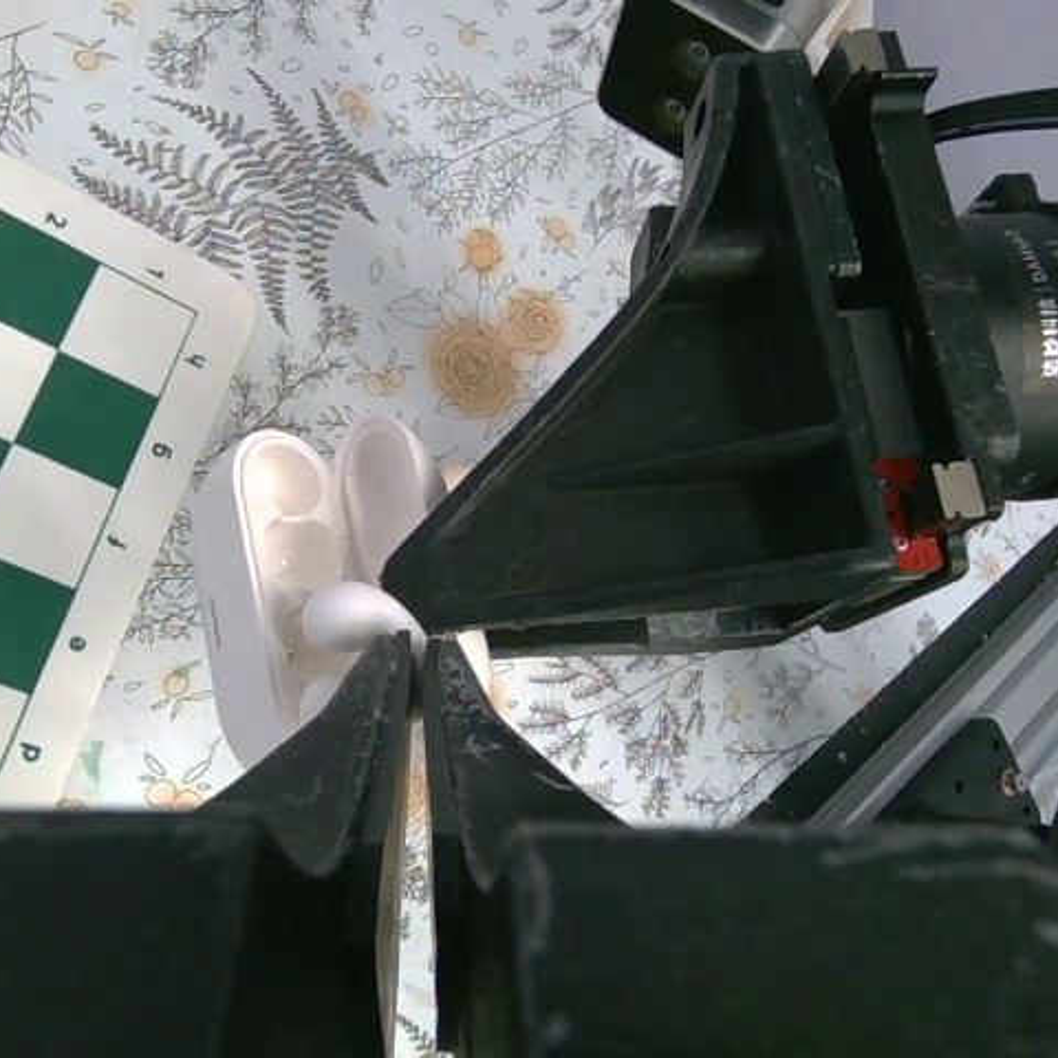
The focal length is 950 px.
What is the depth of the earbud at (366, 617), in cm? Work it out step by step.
Real size ≈ 1.9 cm
Edges: (300, 616), (413, 618)
Size in pixels = √((413 − 300)² + (618 − 616)²) = 113 px
Distance = focal length × real size / size in pixels = 950 × 1.9 / 113 = 16.0 cm
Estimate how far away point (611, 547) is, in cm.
16.0
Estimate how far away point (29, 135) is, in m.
0.335
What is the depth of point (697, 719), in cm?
42.6
